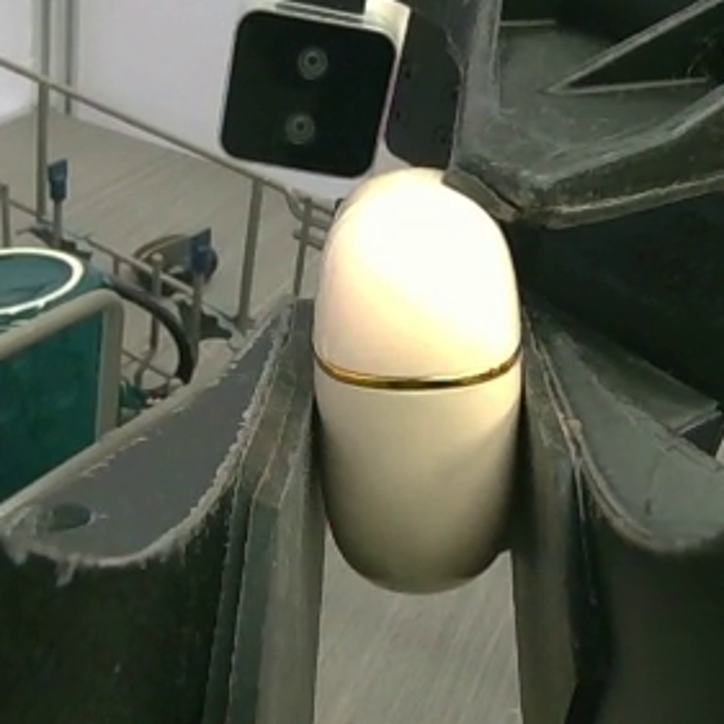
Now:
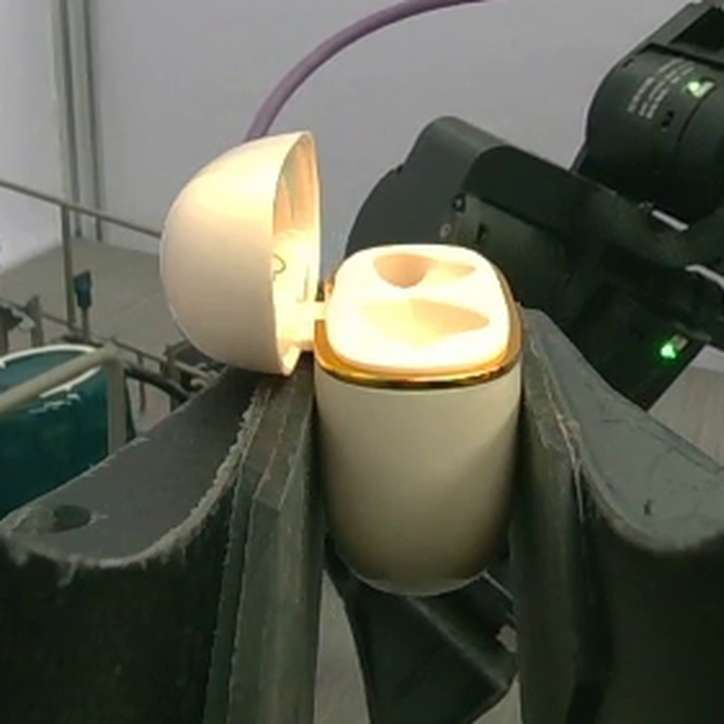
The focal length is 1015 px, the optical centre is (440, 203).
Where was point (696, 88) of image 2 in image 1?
moved
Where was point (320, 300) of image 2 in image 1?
moved
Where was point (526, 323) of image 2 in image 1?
moved
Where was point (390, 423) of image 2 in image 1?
moved
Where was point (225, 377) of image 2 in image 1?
on the gripper
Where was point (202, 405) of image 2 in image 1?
on the gripper
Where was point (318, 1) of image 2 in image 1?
out of view
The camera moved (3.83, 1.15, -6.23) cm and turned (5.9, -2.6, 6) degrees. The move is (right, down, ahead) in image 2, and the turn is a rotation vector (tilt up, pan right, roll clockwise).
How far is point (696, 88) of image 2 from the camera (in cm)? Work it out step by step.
In image 1: it moved, so can't triangulate
Depth: about 31.7 cm
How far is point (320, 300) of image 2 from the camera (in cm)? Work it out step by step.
In image 1: it moved, so can't triangulate
Depth: about 11.6 cm
